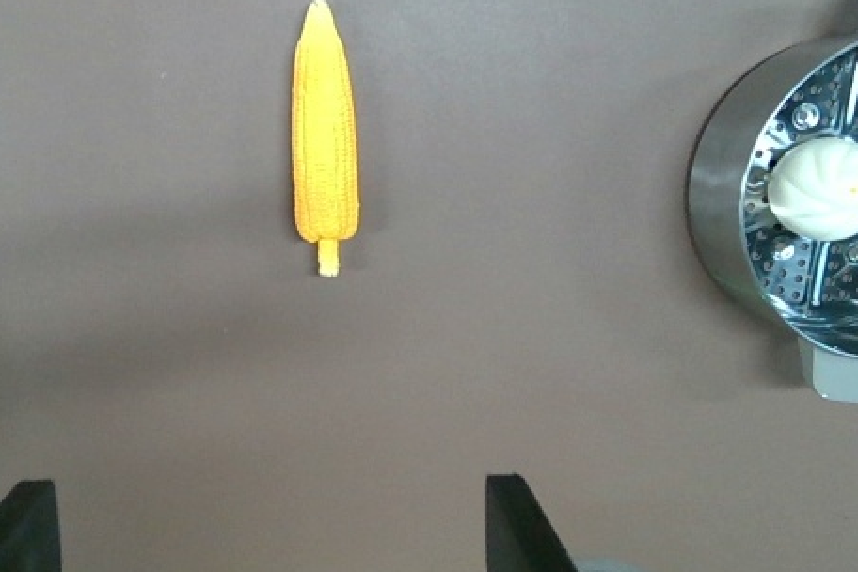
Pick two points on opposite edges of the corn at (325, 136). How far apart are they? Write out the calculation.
True size ≈ 4.6 cm
Endpoints: (293, 138), (355, 136)
Apparent size = √((355 − 293)² + (138 − 136)²) = 62 px
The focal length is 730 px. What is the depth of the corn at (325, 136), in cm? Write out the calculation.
Depth = focal length × true size / apparent size = 730 × 4.6 / 62 = 54.2 cm
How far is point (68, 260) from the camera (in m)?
0.59
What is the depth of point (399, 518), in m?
0.62
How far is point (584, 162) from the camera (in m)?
0.57
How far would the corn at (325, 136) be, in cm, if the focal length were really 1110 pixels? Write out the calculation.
Depth = focal length × true size / apparent size = 1110 × 4.6 / 62 = 82.4 cm
